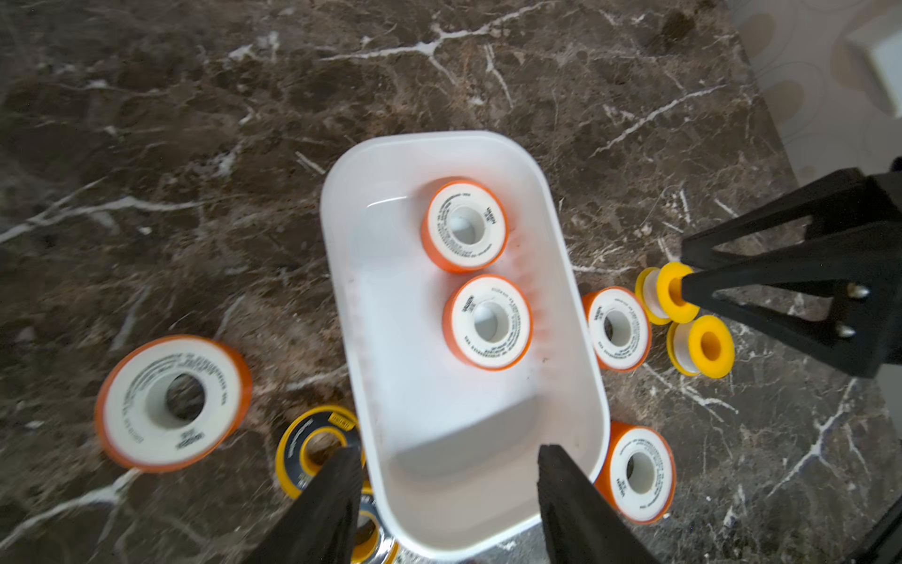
Prompt: Which way, right or left, must a person slide the spool near <155, 441> in this image to put it in line with the gripper?
Response: Right.

Prompt: Is the Euclidean distance from the gripper fingertips to the white plastic rounded-rectangular storage box near <455, 424> greater than 0.07 meters? Write 1 for yes and 0 for no.
Response: 1

Prompt: Advancing 0.04 meters: do the gripper fingertips pass the spool near <155, 441>? Write 1 for yes and 0 for no.
Response: 0

